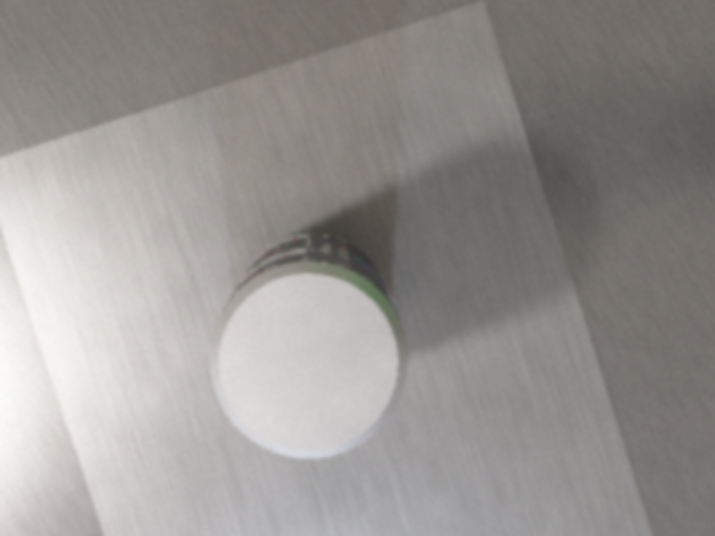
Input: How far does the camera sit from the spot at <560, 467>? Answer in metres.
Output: 0.506 m
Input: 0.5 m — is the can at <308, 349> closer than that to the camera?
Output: Yep
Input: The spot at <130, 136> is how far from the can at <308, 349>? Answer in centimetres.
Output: 16.0 cm
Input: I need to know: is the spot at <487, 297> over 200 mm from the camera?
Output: Yep
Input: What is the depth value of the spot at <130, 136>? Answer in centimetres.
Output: 47.9 cm
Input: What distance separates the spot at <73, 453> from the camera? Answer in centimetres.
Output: 50.0 cm
